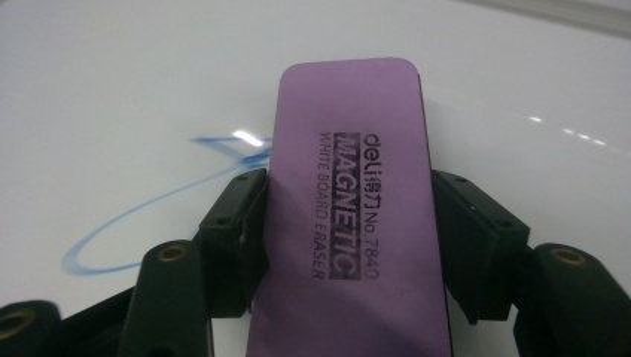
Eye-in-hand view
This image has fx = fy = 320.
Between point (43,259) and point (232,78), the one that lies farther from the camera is point (232,78).
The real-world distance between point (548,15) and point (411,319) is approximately 7 in.
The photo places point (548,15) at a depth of 6 in.
